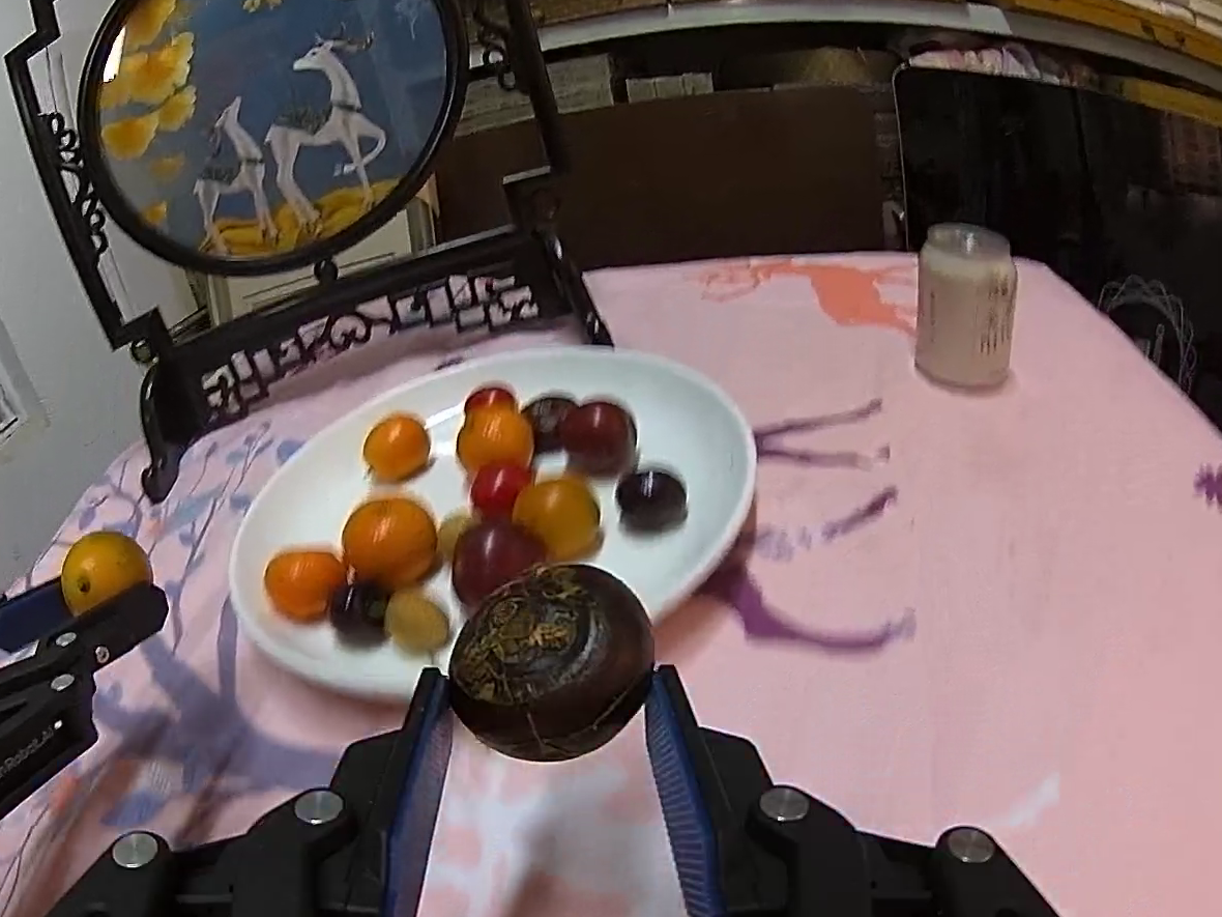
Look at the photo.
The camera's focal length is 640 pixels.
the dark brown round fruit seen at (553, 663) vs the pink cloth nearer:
The dark brown round fruit
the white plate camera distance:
31.4 cm
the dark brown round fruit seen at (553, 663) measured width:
3.5 cm
